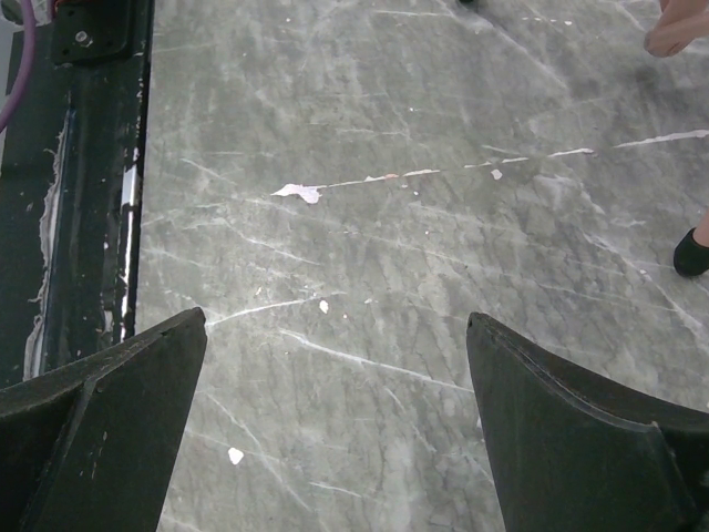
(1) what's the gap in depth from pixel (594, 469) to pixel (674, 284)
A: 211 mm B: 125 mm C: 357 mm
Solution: A
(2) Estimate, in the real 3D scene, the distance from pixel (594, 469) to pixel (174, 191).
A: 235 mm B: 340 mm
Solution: B
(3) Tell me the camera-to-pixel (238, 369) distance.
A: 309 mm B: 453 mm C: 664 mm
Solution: A
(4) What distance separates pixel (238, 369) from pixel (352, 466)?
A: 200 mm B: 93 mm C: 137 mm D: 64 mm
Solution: B
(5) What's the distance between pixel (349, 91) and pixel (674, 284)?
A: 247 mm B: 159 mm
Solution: A
